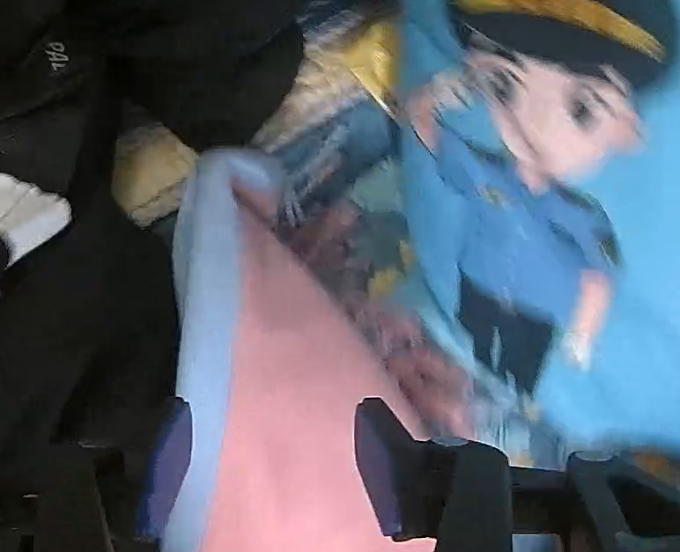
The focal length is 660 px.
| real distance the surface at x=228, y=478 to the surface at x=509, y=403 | 5.6 inches. |
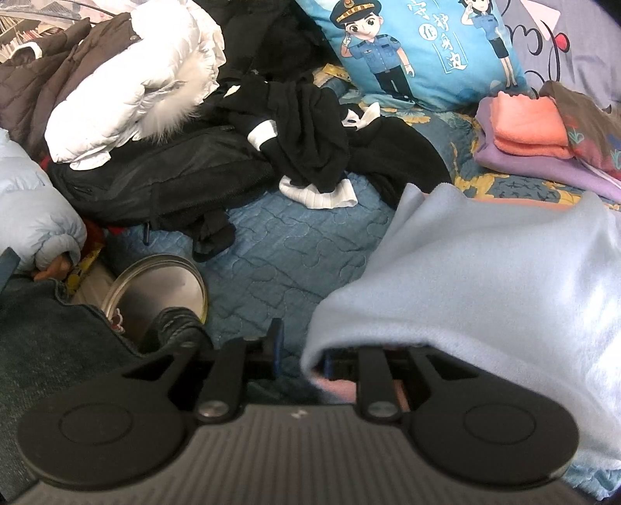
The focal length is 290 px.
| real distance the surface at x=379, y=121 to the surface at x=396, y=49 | 6.7 inches. |
